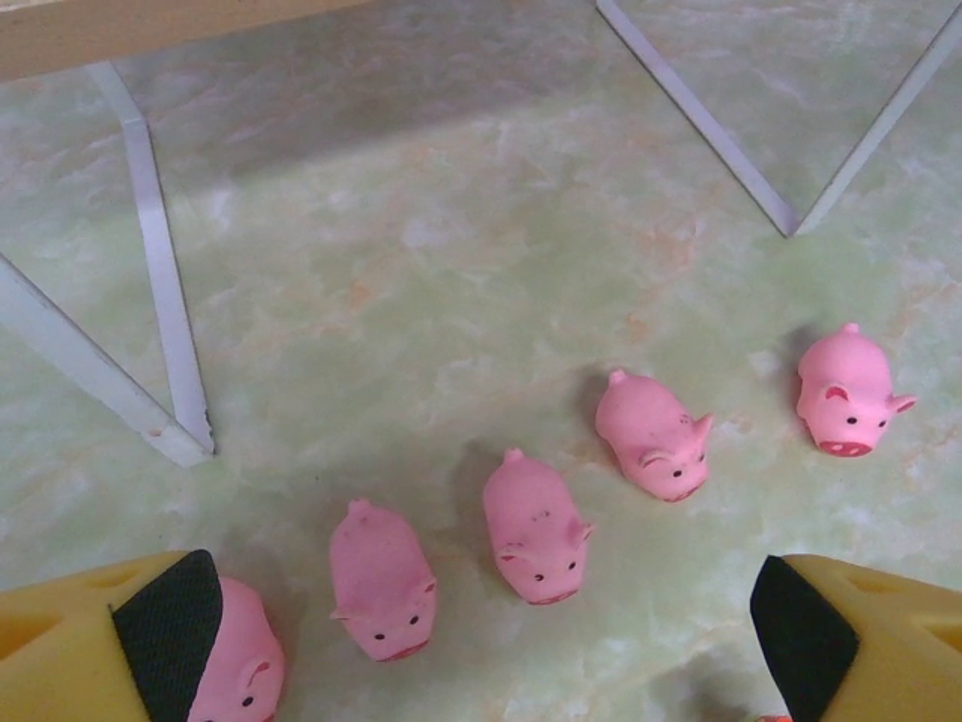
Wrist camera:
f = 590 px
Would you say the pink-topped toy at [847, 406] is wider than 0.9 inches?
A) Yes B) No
A
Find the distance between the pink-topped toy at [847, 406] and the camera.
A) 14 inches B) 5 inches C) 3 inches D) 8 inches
D
